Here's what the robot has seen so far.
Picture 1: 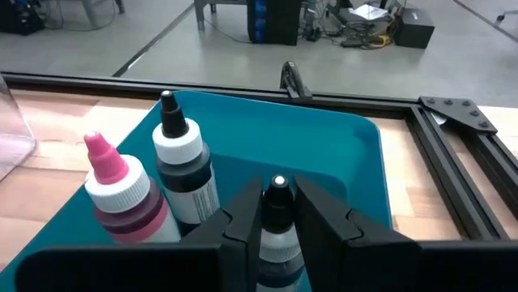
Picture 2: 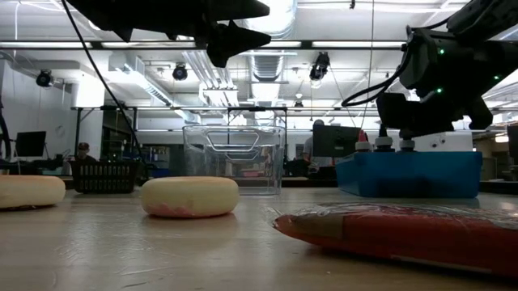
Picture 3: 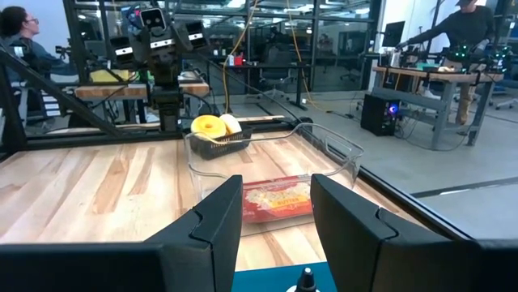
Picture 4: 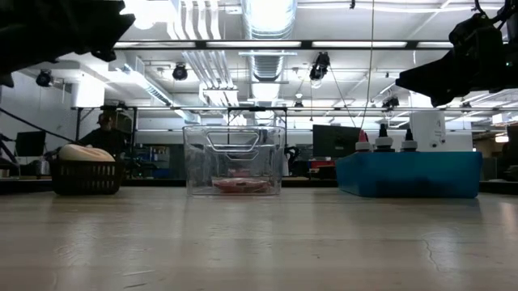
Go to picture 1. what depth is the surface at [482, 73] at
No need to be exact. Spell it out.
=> two thousand one hundred twenty-three millimetres
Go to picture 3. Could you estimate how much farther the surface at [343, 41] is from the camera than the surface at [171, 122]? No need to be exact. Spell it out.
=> four thousand two hundred sixty-four millimetres
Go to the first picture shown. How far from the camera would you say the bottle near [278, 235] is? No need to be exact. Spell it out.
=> one hundred five millimetres
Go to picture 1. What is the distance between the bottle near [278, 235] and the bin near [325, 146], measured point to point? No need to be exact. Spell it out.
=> one hundred fifty millimetres
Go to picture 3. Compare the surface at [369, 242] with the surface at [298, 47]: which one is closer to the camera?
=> the surface at [369, 242]
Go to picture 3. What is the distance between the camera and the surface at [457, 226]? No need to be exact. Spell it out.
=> three hundred sixty-five millimetres
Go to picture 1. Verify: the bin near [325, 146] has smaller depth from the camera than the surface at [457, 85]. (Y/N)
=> Y
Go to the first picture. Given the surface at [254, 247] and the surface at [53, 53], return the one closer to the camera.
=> the surface at [254, 247]
